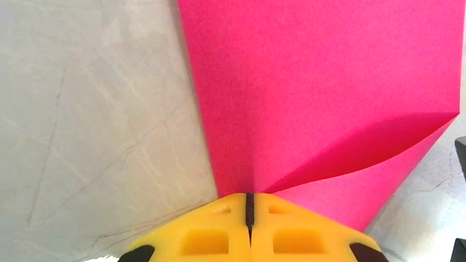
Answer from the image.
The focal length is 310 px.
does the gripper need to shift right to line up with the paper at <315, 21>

yes

